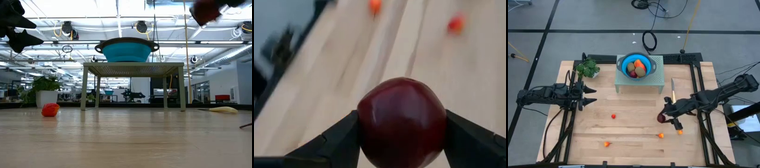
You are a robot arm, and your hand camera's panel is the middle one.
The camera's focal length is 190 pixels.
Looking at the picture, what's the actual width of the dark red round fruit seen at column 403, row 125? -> 4.3 centimetres wide.
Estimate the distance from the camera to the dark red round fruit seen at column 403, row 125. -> Around 8.1 centimetres.
